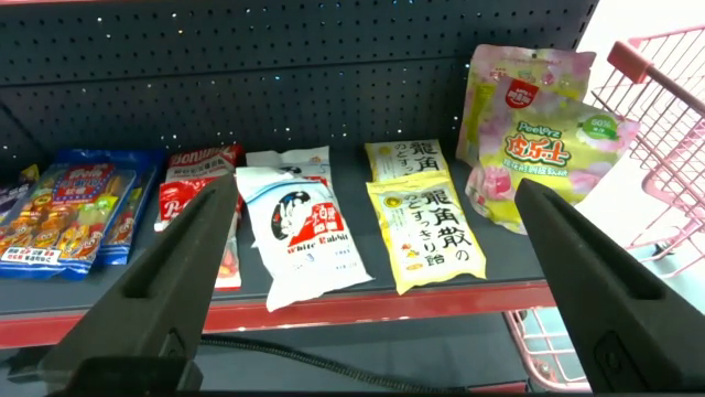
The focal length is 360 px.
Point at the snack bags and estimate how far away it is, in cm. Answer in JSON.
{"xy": [308, 232], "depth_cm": 45.6}
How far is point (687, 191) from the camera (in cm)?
40.4
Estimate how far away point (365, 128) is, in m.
0.602
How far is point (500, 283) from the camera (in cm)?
46.1
